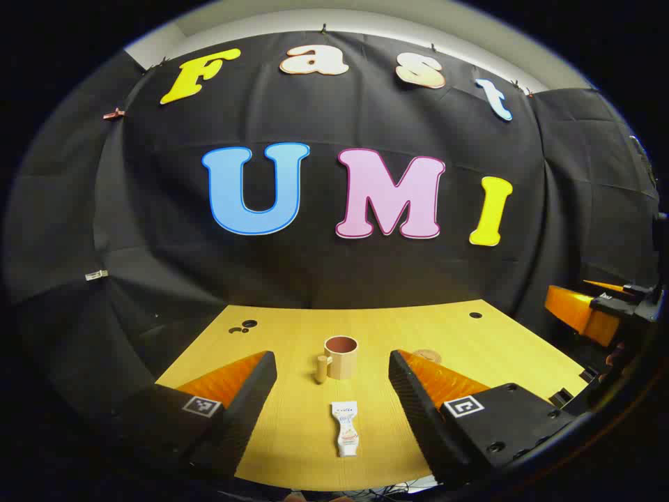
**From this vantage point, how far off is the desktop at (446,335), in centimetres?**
~60.7 centimetres

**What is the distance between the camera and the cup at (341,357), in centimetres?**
~42.3 centimetres

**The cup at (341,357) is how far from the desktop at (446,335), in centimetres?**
~39.6 centimetres

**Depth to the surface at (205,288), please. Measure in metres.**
~0.719 metres

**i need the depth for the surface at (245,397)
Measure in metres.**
~0.081 metres

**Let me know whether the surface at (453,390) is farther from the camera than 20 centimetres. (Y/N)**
N

